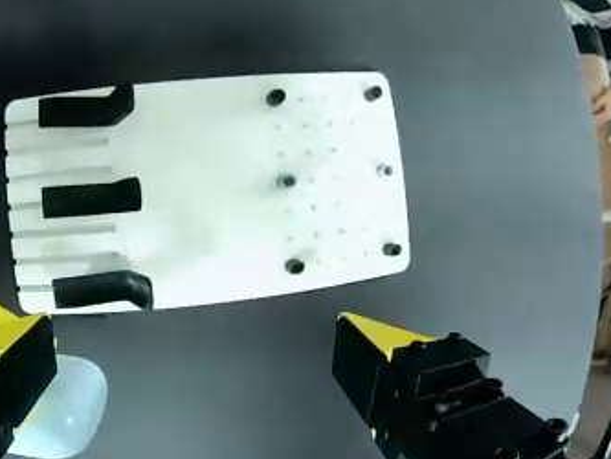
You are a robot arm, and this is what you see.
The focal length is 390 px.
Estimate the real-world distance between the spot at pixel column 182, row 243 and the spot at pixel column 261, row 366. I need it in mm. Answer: The spot at pixel column 182, row 243 and the spot at pixel column 261, row 366 sit about 112 millimetres from each other.
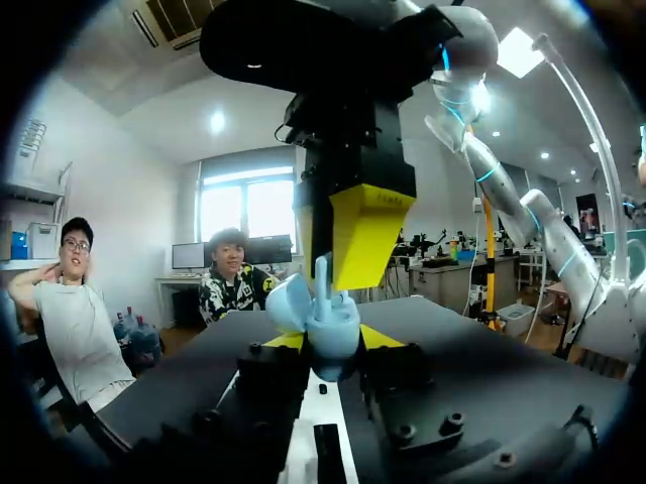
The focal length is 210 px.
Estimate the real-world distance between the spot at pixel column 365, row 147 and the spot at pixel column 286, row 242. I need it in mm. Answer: The spot at pixel column 365, row 147 and the spot at pixel column 286, row 242 sit about 2352 millimetres from each other.
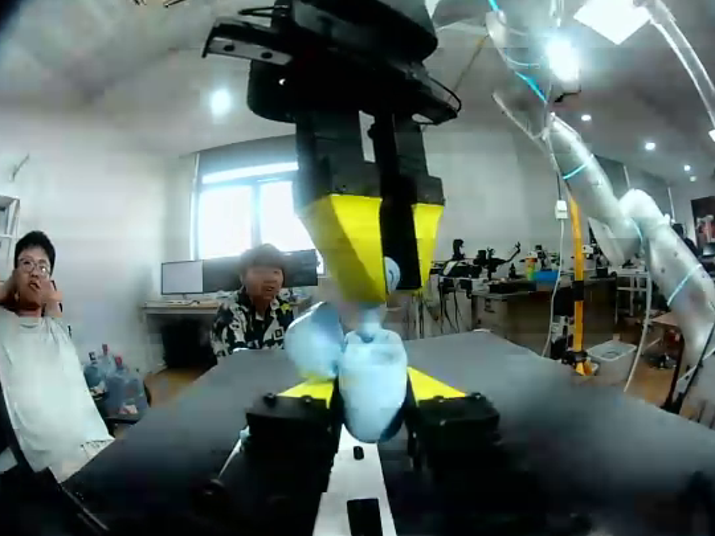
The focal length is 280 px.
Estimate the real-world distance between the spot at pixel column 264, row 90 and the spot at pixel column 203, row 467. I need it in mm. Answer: The spot at pixel column 264, row 90 and the spot at pixel column 203, row 467 sit about 335 millimetres from each other.
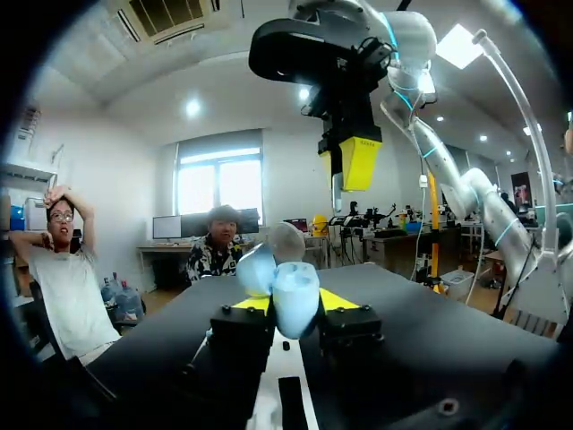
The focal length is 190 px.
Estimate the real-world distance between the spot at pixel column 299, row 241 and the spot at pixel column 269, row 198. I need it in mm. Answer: The spot at pixel column 299, row 241 and the spot at pixel column 269, row 198 sit about 1563 millimetres from each other.
